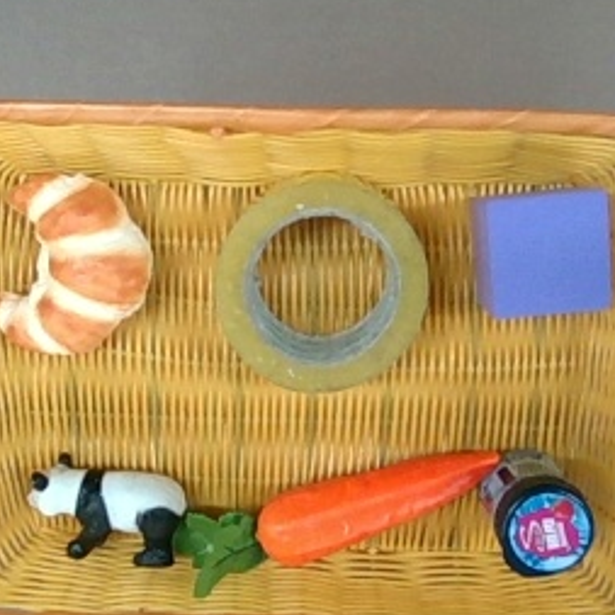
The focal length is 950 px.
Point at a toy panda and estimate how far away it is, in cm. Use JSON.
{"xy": [130, 501], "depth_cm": 53.2}
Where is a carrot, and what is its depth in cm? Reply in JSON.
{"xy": [307, 521], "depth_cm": 52.0}
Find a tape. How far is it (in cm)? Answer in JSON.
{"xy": [285, 356], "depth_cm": 49.4}
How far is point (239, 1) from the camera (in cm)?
52.3
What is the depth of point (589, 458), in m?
0.54
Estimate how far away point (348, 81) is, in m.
0.53
